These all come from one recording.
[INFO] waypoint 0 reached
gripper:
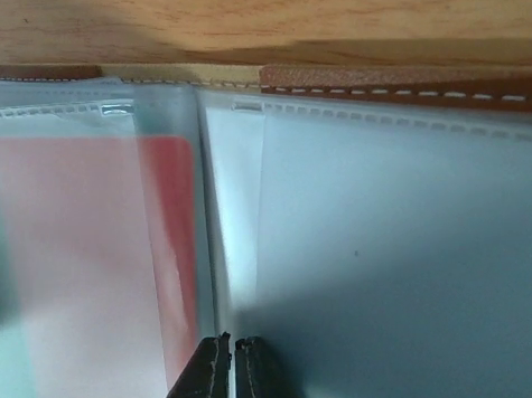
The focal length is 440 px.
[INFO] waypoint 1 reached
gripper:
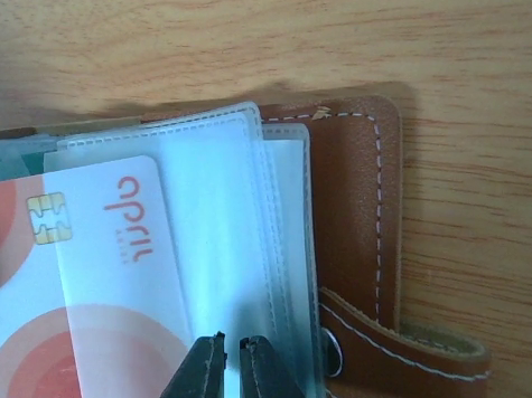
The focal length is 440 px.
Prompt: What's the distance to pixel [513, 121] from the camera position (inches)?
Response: around 2.8 inches

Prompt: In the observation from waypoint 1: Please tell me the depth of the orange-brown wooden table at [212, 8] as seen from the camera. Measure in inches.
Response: around 3.7 inches

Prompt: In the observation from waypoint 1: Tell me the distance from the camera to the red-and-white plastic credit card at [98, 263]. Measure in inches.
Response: around 3.8 inches

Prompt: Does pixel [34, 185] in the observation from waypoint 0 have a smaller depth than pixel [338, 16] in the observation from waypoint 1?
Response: no

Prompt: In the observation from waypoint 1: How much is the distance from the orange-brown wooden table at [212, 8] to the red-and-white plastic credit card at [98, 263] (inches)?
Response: around 2.4 inches

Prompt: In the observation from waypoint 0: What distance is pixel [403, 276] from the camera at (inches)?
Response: around 2.6 inches

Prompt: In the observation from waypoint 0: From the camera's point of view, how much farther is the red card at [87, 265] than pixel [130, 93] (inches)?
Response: around 0.8 inches

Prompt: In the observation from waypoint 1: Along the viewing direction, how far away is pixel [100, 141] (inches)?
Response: around 3.8 inches

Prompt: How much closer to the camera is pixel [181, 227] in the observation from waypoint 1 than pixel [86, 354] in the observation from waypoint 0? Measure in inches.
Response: 0.8 inches

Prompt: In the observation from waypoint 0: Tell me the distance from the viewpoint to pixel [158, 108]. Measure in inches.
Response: around 3.3 inches

